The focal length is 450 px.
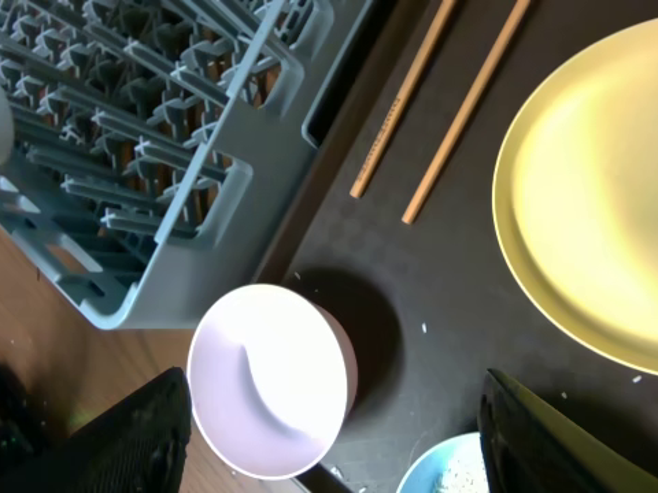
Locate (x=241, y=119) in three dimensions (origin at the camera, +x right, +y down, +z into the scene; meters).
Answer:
(-0.051, -0.074, 0.259)

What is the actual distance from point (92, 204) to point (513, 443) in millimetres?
426

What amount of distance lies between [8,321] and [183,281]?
1.059 feet

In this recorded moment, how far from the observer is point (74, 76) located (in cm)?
44.0

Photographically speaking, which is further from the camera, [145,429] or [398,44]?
[398,44]

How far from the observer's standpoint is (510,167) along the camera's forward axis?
25.7cm

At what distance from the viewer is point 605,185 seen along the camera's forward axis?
9.53 inches

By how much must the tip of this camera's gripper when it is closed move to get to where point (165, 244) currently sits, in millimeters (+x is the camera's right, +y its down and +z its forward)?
(-95, -36, 165)

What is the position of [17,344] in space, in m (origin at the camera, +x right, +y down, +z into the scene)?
(-0.331, 0.104, 0.469)

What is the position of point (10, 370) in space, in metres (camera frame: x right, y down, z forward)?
(-0.340, 0.132, 0.471)

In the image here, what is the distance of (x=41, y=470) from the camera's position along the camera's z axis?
56 mm

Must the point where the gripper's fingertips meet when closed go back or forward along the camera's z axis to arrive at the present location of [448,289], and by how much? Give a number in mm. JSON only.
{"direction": "forward", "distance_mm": 184}

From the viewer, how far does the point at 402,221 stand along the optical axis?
29.6 centimetres

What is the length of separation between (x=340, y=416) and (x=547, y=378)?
119 mm

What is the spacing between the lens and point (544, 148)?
0.839 ft

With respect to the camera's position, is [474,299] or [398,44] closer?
[474,299]

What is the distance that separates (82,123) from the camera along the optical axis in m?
0.42

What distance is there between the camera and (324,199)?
1.057ft

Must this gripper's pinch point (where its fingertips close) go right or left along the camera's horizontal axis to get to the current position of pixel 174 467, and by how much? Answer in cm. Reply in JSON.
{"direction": "left", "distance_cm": 3.0}

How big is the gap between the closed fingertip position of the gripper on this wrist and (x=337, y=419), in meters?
0.17

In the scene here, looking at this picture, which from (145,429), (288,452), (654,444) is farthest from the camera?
(288,452)

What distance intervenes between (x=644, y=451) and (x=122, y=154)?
439mm

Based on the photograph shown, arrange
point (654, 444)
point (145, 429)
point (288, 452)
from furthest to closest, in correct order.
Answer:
point (288, 452) > point (654, 444) > point (145, 429)

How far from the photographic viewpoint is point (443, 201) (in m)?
0.28

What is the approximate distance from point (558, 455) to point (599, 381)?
21.4 cm

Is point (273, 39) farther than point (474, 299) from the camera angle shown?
No

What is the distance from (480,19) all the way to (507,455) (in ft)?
0.93
